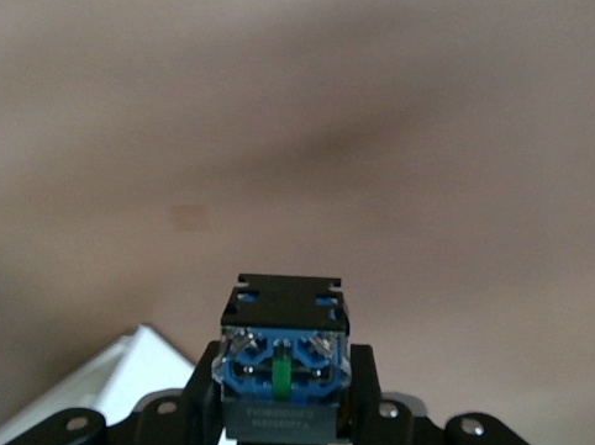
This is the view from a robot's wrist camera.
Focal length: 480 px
[request] Which is further into the scene, the surface at (506, 16) or the held button at (282, 374)?
[reply] surface at (506, 16)
[request] Which is further into the scene, the surface at (100, 363) or the surface at (167, 430)?
[reply] surface at (100, 363)
[request] Between the surface at (283, 202) and the held button at (282, 374), how far is it? Give it in centimeters. No need to be exact.
[reply] 25
